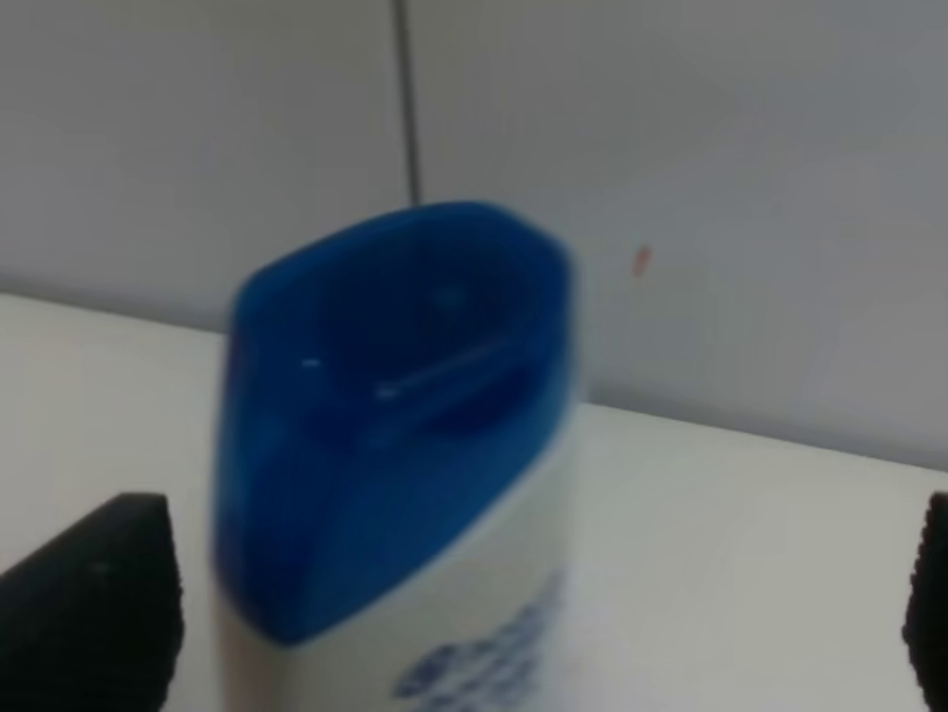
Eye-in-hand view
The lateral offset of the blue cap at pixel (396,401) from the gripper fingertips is 4.7cm left.
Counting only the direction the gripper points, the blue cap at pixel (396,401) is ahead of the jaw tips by 20.5cm.
